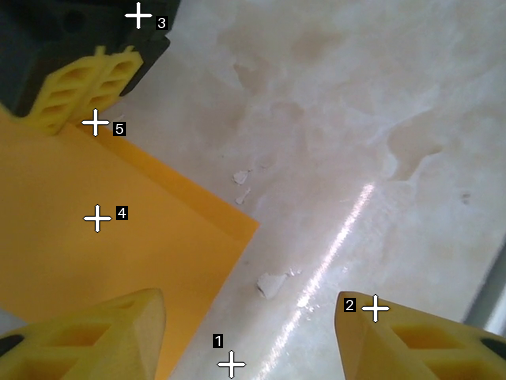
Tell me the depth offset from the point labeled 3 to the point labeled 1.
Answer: About 62 millimetres
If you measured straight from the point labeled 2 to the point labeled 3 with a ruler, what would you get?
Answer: About 107 millimetres
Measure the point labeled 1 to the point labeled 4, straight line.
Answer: About 96 millimetres
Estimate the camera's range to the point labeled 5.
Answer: About 157 millimetres
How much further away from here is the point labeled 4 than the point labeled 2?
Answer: About 54 millimetres
